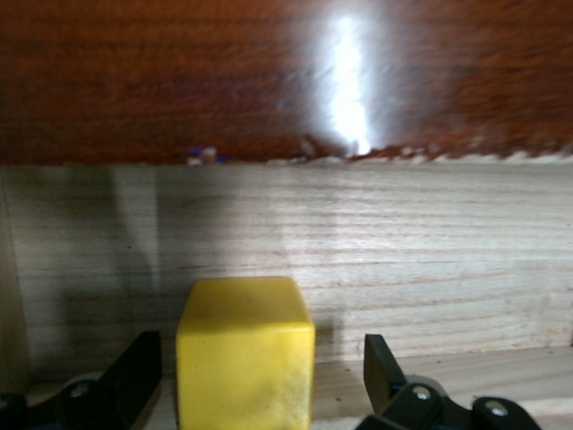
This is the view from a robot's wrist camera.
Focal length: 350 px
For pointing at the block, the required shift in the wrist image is up.
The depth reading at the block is 12cm.
